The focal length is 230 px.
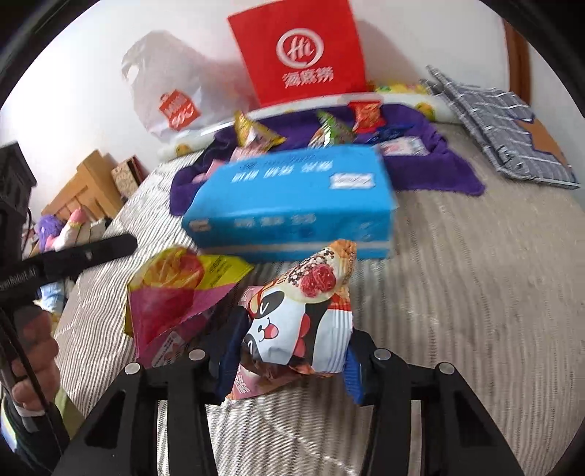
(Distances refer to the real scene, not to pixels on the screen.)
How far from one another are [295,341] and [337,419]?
0.227 feet

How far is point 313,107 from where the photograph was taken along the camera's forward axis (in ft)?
1.078

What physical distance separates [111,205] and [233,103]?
2.361 ft

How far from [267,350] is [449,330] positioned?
0.118 meters

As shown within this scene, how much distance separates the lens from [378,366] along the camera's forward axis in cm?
7.0

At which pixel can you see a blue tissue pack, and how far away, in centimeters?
(292, 204), 13.7 centimeters

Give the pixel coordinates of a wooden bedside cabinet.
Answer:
(84, 186)

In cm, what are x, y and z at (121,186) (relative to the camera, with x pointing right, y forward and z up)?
(-68.9, 70.3, 27.8)

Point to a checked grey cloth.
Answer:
[504,128]

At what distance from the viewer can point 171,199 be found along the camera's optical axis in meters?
0.265

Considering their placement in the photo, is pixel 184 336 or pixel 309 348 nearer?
pixel 309 348

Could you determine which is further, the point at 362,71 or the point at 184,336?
the point at 362,71

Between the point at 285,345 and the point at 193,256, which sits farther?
the point at 193,256

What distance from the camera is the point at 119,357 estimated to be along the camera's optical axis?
0.518 feet

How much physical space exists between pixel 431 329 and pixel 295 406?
0.098m

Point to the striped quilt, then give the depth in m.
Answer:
[456,293], 0.127 m

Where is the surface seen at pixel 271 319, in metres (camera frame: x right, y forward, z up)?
(-0.007, 0.087, -0.026)

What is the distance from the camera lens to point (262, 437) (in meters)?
0.102

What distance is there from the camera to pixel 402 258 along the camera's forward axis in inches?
6.19

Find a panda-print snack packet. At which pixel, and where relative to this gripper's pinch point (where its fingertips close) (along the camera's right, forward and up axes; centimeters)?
(303, 314), offset (0.4, -4.4, 1.3)

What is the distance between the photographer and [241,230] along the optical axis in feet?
0.510

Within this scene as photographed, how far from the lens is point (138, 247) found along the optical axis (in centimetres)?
26.4
